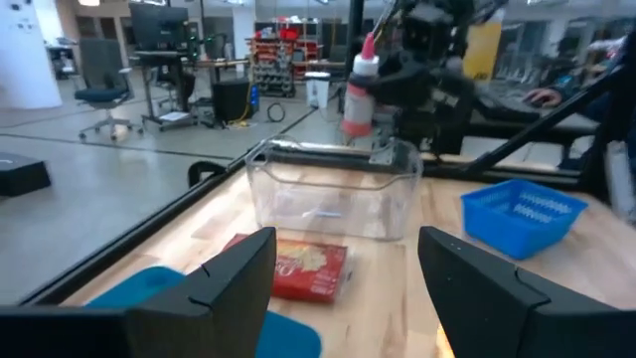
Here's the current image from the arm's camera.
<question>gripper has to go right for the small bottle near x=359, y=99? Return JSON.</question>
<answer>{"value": true}</answer>
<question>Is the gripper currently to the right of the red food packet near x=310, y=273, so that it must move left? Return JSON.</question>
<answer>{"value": true}</answer>
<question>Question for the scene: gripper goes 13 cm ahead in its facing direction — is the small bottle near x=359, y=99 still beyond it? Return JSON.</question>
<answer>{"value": true}</answer>
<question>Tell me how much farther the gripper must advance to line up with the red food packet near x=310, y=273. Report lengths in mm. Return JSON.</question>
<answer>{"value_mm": 210}</answer>
